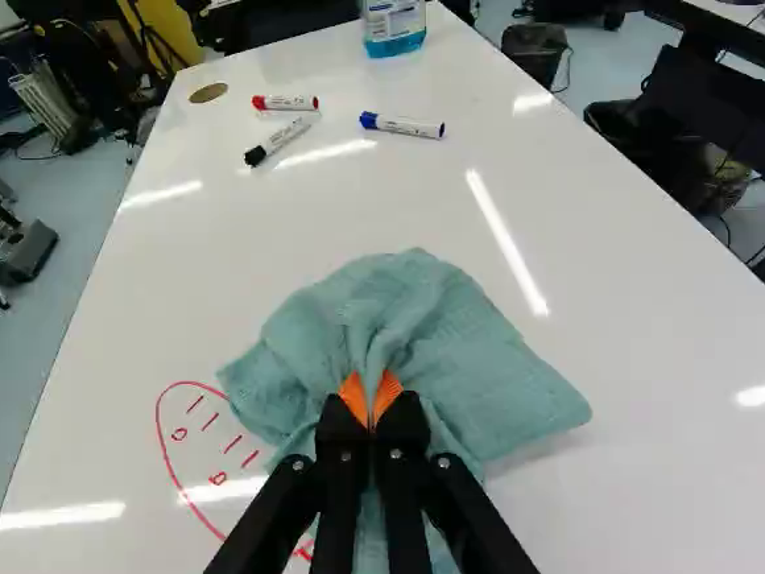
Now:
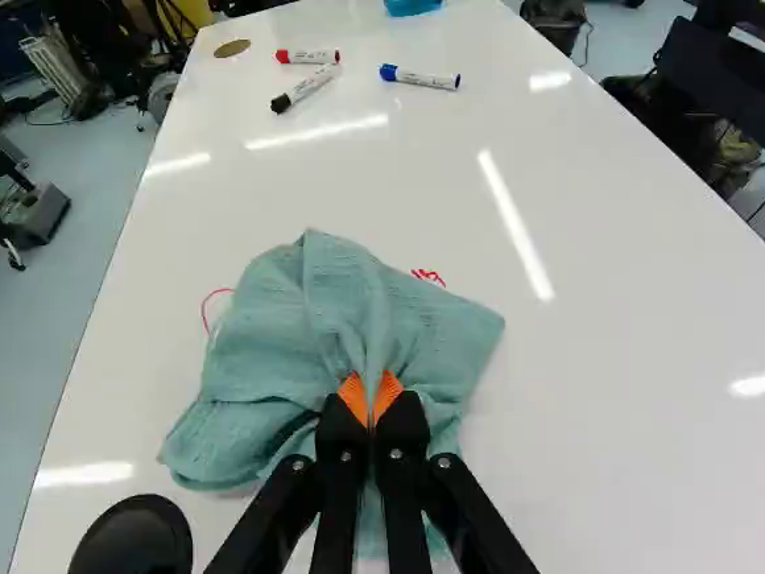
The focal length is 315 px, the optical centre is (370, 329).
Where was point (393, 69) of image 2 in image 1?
[373, 117]
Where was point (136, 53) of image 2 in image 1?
[125, 88]
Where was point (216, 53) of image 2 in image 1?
[193, 98]
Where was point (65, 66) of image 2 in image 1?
[54, 101]
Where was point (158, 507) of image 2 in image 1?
out of view
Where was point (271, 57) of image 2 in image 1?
[247, 102]
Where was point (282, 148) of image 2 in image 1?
[255, 207]
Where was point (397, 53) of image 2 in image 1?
[377, 96]
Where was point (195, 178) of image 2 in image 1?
[160, 243]
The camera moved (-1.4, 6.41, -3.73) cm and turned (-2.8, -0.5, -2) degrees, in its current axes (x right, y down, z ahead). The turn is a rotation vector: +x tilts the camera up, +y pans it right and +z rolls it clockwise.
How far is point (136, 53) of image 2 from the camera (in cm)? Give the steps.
In image 1: (125, 88)
Lens distortion: too large to triangulate
Depth by eye ≈ 247.0 cm
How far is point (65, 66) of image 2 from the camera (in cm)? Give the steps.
In image 1: (54, 101)
Lens distortion: too large to triangulate
Depth by eye ≈ 242.2 cm
